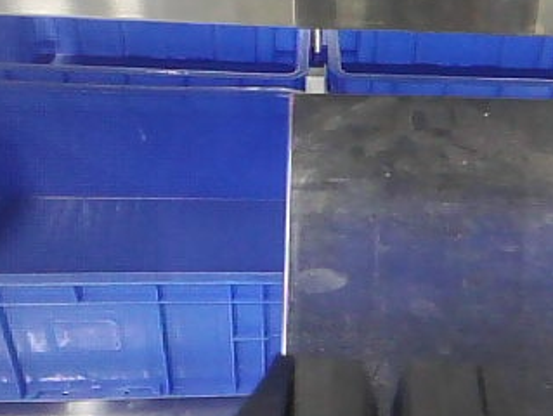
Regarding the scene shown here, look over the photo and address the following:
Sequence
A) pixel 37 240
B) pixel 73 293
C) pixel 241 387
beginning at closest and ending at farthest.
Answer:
pixel 73 293, pixel 241 387, pixel 37 240

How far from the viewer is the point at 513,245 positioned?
1.398 feet

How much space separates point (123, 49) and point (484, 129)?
2.723ft

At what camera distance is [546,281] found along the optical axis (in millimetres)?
406

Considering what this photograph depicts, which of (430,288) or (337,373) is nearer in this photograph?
(337,373)

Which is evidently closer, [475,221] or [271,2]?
[475,221]

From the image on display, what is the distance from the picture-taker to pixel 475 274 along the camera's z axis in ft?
1.35

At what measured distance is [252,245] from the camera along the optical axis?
1.02 metres

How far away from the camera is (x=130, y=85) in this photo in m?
1.01

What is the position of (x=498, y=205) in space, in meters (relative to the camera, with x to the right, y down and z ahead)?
(0.119, -0.002, 0.452)

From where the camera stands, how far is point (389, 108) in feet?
1.72

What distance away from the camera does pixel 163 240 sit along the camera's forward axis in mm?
1034

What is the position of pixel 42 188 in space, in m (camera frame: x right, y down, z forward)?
(-0.286, -0.024, 1.094)

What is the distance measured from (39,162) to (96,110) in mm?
109

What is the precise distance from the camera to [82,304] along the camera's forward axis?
770 mm

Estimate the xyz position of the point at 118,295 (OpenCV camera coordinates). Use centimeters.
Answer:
(-13.6, 7.6, 76.2)

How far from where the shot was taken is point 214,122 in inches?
40.40

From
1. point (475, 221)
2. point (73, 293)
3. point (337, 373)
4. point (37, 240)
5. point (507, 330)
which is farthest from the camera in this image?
point (37, 240)

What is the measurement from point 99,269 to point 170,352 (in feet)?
0.73

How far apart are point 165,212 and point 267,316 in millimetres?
339

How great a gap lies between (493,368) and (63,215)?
79.6 cm

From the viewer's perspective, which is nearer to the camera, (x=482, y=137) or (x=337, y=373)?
(x=337, y=373)

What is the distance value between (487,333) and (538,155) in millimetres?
150
